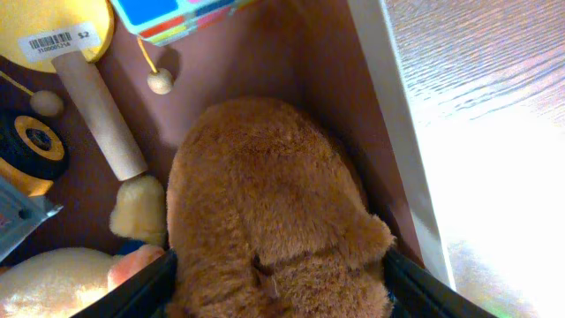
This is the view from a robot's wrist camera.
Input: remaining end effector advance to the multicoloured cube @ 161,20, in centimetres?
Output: 2.7 cm
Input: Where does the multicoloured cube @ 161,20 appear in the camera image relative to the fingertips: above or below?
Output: Above
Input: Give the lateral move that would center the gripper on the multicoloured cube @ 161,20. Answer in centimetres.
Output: Left: 3.7 cm
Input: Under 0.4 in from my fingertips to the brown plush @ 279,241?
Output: Nope
